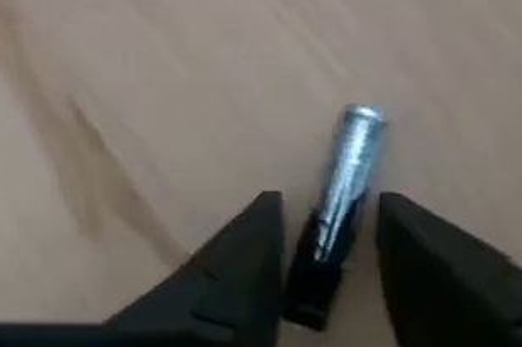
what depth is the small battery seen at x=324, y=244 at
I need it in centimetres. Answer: About 10.7 centimetres.
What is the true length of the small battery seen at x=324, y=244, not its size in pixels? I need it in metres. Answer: About 0.045 metres.
